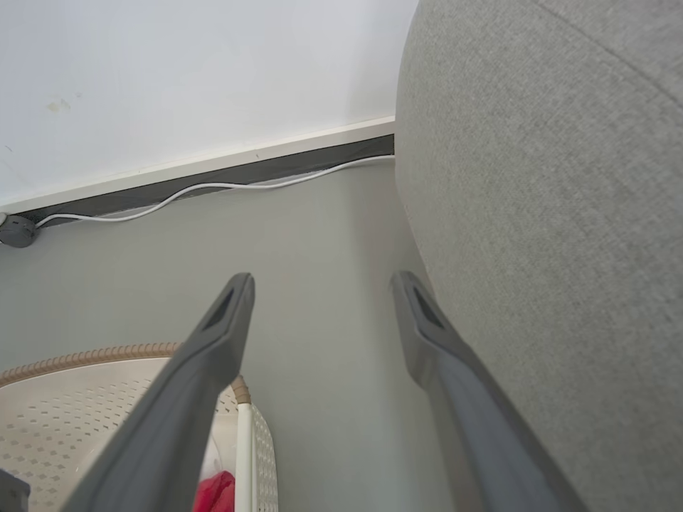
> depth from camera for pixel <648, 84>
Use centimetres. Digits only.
10.9
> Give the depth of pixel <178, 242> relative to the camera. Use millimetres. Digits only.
483
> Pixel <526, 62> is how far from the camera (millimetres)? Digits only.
148
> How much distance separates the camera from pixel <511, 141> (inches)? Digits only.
6.0
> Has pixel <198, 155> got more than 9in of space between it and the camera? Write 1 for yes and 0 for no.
1
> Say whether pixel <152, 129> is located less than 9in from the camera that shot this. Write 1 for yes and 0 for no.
0
